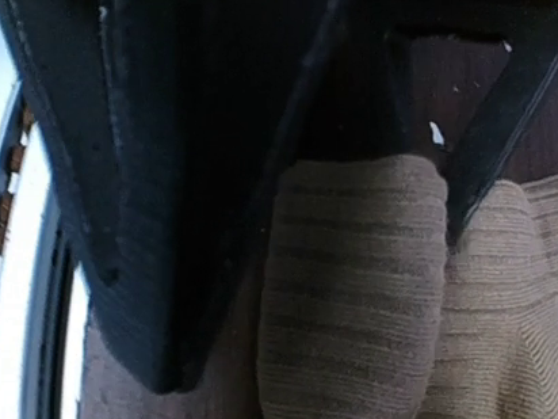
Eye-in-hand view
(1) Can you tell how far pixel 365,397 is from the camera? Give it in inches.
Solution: Around 3.1in.
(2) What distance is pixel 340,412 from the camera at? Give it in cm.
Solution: Around 7.8cm.
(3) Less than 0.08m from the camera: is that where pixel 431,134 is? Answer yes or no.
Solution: No.
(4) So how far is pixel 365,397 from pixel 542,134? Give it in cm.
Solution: Around 12.0cm.
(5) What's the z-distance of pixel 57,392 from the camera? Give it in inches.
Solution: Around 3.9in.
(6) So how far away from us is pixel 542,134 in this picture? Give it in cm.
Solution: Around 14.5cm.
